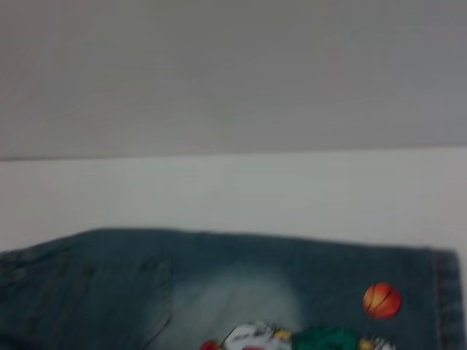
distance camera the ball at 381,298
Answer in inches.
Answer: Approximately 13.3 inches
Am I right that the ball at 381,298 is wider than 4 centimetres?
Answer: Nope
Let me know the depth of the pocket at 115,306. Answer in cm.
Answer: Approximately 41.4 centimetres
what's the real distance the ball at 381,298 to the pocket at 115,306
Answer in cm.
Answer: Approximately 23.8 centimetres
